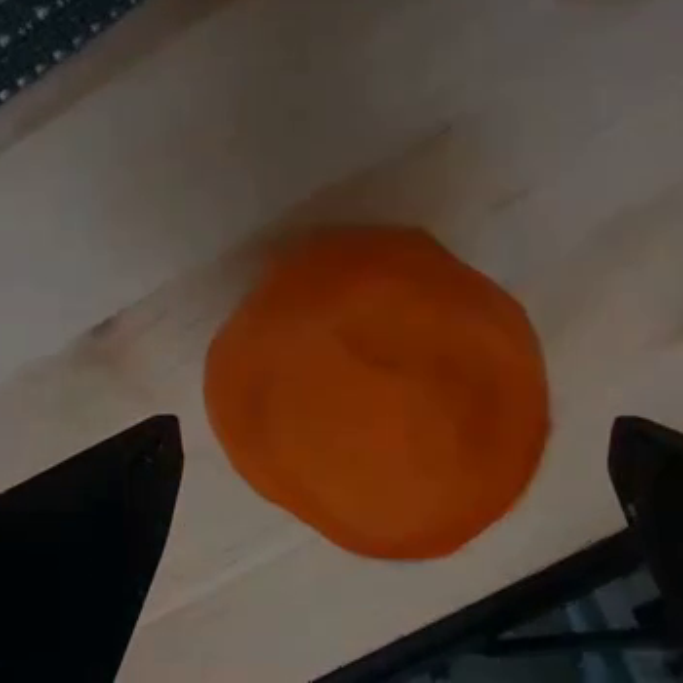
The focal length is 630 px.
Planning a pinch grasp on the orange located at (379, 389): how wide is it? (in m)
0.069 m

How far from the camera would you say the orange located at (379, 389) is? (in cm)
11.2 cm

